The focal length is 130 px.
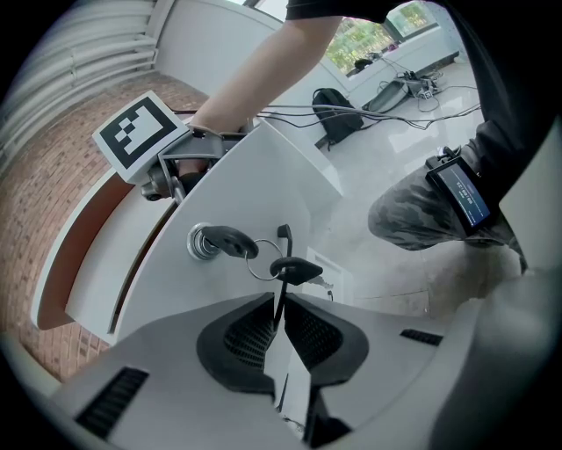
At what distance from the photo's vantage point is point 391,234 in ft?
0.800

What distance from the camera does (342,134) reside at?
116.9cm

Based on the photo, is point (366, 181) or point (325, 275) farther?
point (366, 181)

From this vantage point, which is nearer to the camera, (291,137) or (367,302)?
(367,302)

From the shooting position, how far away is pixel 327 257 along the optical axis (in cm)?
70.8

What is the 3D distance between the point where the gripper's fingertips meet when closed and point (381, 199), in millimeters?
300

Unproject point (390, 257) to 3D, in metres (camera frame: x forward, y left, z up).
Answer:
(0.450, -0.450, -0.129)

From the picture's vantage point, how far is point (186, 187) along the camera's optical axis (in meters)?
0.101

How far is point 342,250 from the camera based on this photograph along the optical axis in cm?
65.5

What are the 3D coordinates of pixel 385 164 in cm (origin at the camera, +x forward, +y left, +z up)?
(66.8, -65.4, 38.3)

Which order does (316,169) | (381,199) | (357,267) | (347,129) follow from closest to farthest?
(381,199)
(357,267)
(316,169)
(347,129)

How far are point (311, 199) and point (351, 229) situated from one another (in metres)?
0.361

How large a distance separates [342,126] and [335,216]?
103.4 centimetres

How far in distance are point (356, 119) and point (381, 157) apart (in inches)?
26.33

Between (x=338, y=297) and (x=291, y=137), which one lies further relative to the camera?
(x=291, y=137)

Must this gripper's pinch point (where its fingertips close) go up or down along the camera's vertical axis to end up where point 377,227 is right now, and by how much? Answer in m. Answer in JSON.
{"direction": "up", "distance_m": 0.050}

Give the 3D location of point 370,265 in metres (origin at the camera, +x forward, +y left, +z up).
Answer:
(0.503, -0.387, -0.174)

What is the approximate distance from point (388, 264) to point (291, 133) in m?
0.974

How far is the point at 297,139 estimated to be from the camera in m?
0.864

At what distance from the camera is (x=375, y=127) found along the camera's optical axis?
875 millimetres

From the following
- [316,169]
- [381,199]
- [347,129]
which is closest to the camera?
[381,199]

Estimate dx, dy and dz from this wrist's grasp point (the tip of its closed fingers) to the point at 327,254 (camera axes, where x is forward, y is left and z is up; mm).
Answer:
(605, -256, -108)

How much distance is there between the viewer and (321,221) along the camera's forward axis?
897 millimetres

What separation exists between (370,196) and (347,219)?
18.9 centimetres

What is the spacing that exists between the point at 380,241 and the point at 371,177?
447 millimetres

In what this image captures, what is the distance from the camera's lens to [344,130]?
1.127m

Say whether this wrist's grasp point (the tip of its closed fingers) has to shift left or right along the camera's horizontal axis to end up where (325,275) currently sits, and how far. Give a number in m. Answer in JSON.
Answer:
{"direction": "right", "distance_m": 0.140}
